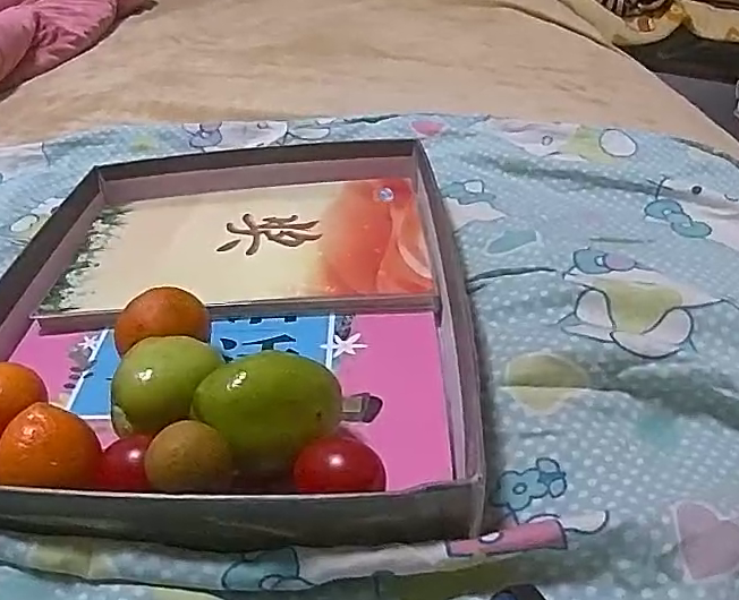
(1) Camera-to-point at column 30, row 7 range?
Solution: Looks like 98.1 cm.
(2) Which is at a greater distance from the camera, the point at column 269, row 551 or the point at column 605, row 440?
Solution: Farther: the point at column 605, row 440
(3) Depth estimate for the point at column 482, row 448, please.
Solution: It's 21.0 cm away.
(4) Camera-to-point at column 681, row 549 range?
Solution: Close to 19.5 cm.
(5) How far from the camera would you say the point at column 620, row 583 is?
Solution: It's roughly 19.8 cm from the lens.
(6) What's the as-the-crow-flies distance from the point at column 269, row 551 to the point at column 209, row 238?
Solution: It comes to 21.9 cm.
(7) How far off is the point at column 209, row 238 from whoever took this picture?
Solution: 38.6 cm from the camera.
